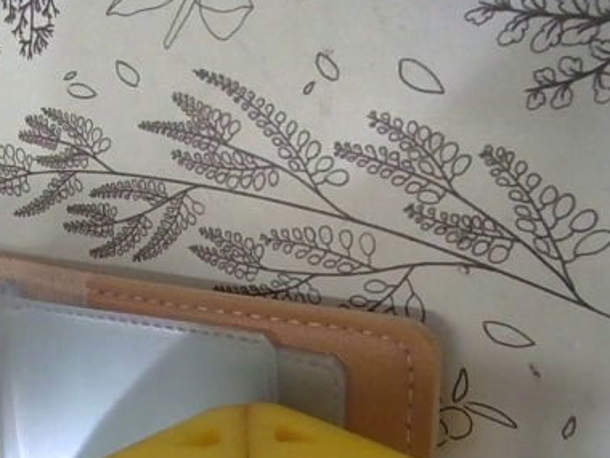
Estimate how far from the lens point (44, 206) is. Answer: 0.113 m.
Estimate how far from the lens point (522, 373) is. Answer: 0.090 m.
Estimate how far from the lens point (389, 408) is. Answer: 0.095 m.
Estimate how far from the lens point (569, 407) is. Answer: 0.089 m.
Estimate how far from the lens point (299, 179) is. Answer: 0.095 m.
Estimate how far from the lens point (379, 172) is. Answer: 0.091 m.
